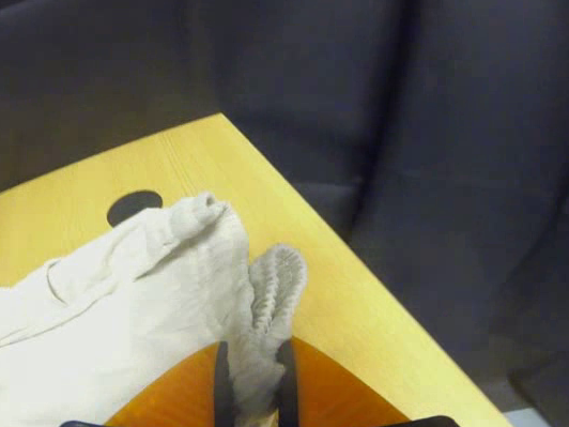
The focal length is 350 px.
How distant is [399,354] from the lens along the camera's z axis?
0.191 meters

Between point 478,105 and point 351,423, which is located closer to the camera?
point 351,423

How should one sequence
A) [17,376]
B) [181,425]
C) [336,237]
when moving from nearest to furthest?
[181,425]
[17,376]
[336,237]

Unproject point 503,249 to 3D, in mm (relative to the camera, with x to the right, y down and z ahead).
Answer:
(348, 69, 462)

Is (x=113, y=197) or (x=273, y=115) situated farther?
(x=273, y=115)

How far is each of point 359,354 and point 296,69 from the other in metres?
0.368

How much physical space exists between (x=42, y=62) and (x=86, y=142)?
13.8cm

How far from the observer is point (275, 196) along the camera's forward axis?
316mm

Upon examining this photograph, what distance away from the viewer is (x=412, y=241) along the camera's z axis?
54.4 centimetres

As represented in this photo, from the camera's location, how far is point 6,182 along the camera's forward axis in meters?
0.324

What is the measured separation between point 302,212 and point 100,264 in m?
0.172

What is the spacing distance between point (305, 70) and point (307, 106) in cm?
6.1

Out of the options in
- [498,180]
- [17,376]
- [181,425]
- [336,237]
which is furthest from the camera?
[498,180]

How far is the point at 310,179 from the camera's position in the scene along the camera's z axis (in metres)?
0.539

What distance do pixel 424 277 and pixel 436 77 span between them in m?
0.384

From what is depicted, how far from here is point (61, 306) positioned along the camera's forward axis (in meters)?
0.203

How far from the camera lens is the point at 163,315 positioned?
0.202m

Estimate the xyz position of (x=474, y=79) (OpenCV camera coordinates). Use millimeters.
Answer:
(242, -183, 350)

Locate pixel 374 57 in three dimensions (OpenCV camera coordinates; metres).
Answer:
(0.127, -0.235, 0.408)

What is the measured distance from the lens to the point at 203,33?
12.14 inches

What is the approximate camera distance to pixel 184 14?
27.9 cm

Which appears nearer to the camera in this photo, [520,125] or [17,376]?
[17,376]

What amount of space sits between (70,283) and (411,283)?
0.556 metres
